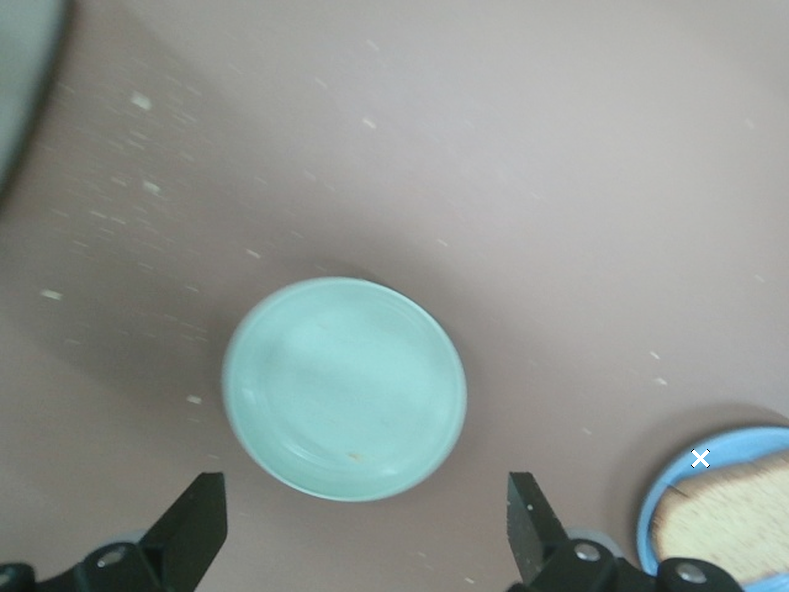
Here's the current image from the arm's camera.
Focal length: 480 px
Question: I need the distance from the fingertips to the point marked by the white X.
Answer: Approx. 0.381 meters.

